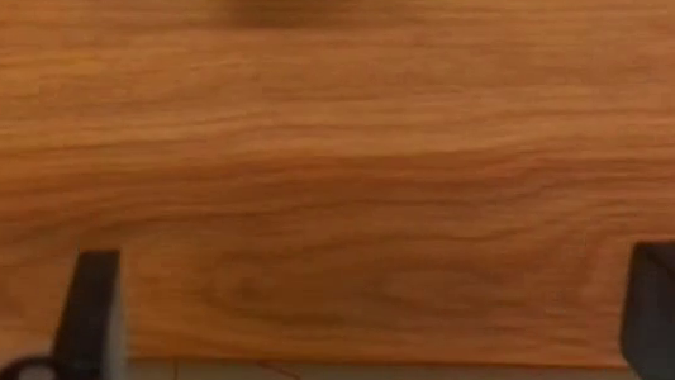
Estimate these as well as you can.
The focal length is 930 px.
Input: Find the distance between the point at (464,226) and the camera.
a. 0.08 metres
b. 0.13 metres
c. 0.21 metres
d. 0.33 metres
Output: d
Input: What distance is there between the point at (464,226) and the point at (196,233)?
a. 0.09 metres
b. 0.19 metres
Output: a
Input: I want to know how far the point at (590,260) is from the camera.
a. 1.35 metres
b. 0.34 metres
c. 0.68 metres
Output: b
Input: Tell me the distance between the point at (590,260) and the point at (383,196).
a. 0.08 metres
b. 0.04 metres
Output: a
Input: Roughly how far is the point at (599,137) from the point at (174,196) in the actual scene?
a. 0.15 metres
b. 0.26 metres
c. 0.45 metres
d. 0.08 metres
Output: a
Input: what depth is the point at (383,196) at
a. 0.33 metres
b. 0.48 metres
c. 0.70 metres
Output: a
